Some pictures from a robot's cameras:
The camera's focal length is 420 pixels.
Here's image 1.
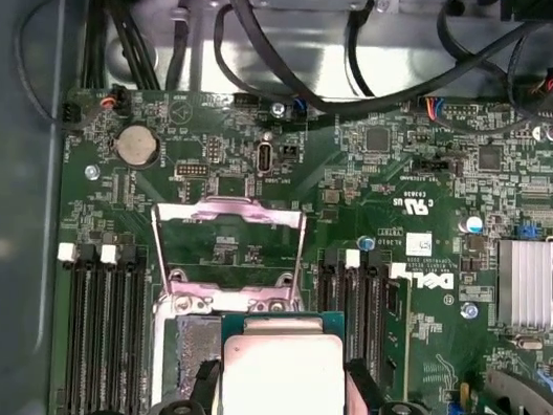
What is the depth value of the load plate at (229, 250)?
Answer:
21.2 cm
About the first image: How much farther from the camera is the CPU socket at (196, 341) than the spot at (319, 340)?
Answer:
6.0 cm
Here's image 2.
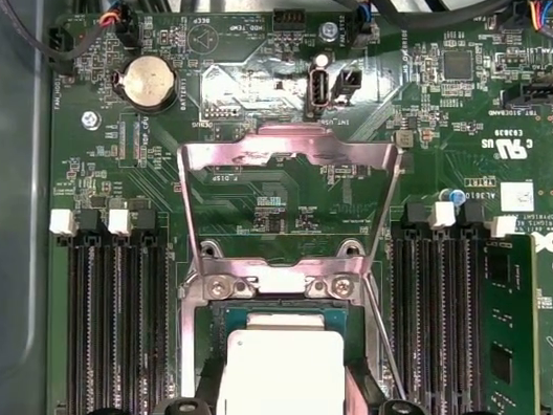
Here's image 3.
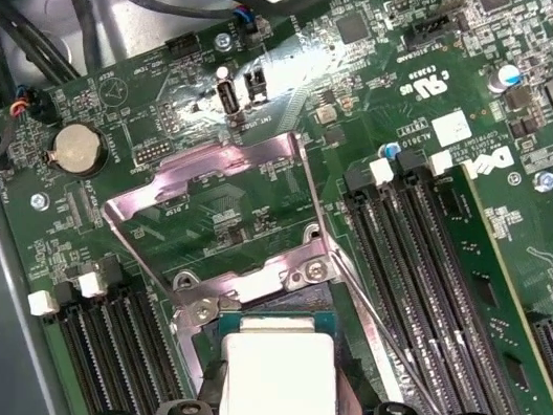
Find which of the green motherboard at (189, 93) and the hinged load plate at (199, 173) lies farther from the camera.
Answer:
the green motherboard
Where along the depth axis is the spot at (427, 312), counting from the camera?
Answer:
16.4 cm
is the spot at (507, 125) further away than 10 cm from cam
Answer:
yes
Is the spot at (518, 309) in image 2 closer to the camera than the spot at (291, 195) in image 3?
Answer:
yes
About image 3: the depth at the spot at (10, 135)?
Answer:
15.4 cm
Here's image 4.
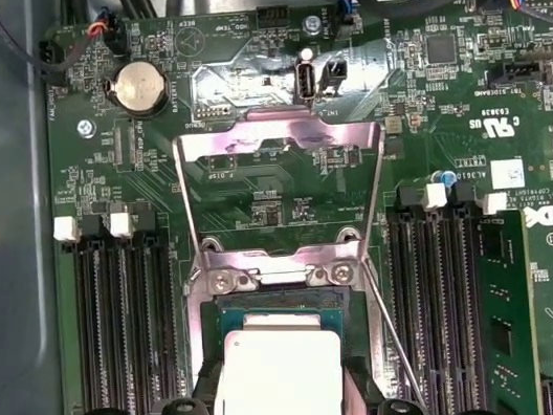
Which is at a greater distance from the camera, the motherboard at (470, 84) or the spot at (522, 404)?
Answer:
the motherboard at (470, 84)
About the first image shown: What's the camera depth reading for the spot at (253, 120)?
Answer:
21.5 cm
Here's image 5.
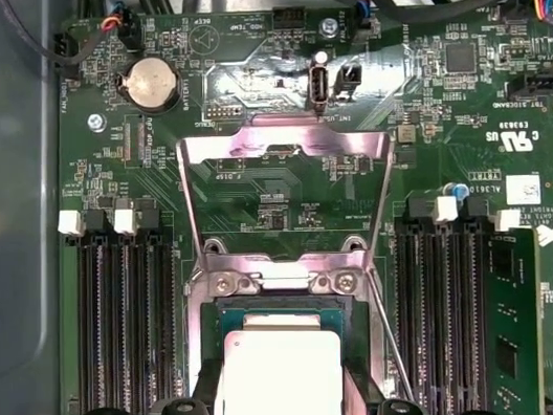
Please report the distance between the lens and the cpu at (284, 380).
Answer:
15.0 cm
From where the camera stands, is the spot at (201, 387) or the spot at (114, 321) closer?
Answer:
the spot at (201, 387)
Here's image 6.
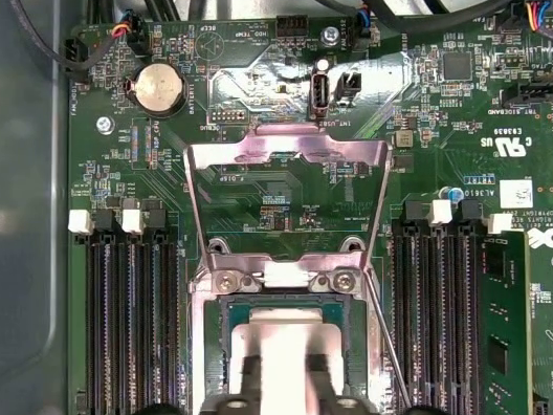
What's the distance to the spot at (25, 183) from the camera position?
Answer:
14.6 cm
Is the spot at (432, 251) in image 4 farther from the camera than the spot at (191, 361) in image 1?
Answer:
no
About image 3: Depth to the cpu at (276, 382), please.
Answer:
15.0 cm
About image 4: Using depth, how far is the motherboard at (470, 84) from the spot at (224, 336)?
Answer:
14.0 cm
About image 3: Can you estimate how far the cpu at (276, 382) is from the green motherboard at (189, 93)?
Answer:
11.7 cm
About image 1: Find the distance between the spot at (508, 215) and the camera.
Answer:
21.7 cm
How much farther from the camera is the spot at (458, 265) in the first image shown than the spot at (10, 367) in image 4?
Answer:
8.1 cm
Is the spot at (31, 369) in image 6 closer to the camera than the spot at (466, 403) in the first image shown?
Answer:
yes
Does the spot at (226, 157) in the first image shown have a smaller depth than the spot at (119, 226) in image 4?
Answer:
no
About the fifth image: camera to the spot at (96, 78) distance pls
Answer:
16.5 cm
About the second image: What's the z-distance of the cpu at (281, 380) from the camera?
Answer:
14.9 cm
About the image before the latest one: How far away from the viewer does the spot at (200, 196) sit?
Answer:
16.5 cm
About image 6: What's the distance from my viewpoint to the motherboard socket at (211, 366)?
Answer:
16.7 cm
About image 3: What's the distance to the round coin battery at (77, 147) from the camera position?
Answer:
16.4 cm
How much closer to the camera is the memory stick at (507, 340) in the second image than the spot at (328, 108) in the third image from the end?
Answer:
2.4 cm
